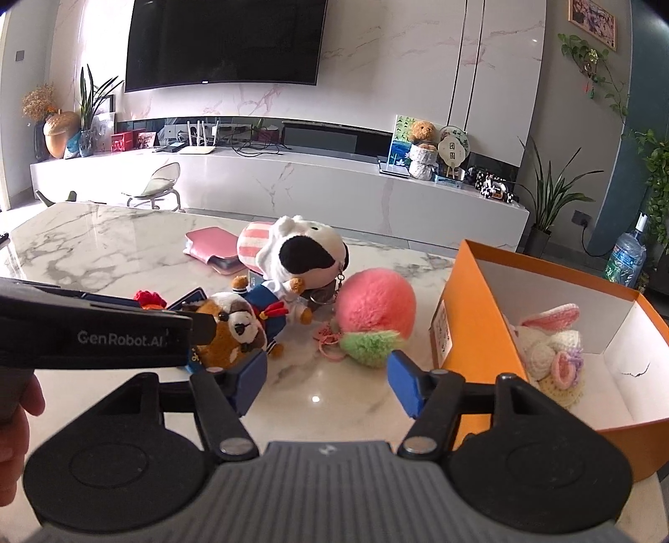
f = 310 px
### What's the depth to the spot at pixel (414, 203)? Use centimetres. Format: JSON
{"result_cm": 140.2}

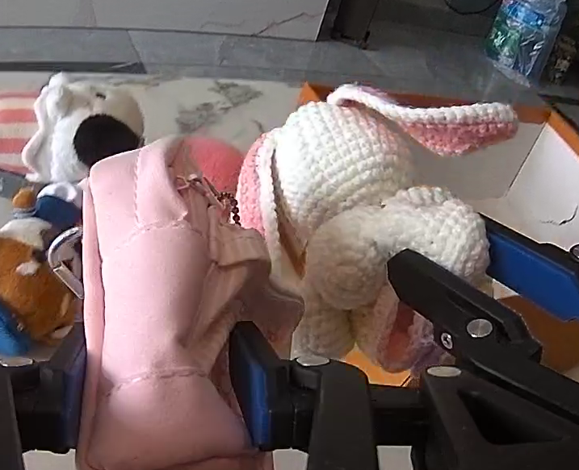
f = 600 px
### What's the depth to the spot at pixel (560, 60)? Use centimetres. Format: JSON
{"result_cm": 227.0}

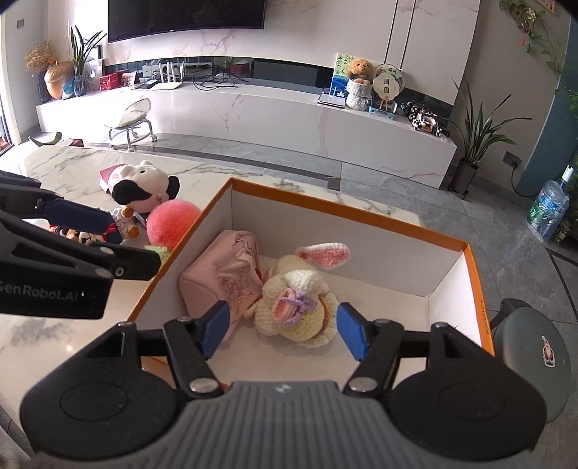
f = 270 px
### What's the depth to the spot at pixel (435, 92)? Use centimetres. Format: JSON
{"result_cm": 122.9}

